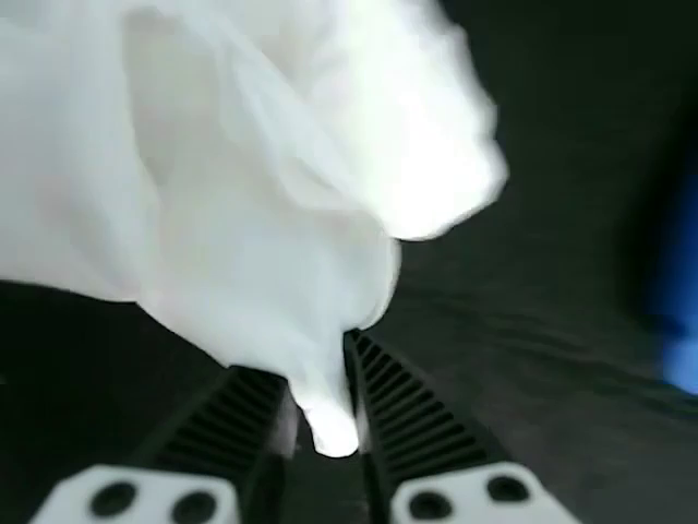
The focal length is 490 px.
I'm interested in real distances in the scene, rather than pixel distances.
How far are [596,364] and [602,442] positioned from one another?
0.04m

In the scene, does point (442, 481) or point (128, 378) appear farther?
point (128, 378)

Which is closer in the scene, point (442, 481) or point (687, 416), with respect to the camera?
point (442, 481)

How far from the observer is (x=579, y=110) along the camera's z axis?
179mm

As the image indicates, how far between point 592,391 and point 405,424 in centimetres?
15.3

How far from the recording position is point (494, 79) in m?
0.17

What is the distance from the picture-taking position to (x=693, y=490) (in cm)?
22.5

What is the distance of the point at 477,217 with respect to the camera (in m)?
0.19

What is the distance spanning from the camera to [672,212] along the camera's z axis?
18.9 centimetres

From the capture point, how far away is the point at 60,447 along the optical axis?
0.22m

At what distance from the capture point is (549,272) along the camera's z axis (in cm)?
19.6

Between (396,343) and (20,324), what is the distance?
15.6cm

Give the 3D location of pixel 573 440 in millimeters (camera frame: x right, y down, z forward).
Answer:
(101, 81, 219)

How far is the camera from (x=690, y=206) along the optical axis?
0.18m

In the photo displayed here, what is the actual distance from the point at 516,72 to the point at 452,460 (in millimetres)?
141

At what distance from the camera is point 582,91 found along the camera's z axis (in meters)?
0.18

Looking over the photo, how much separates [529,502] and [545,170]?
0.14 metres

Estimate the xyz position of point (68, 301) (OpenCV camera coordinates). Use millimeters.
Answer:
(-112, 19, 203)

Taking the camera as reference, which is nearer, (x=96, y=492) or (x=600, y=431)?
(x=96, y=492)

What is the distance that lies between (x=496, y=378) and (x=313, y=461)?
8.8 cm

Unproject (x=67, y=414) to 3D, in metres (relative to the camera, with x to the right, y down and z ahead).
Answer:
(-0.120, 0.069, 0.215)
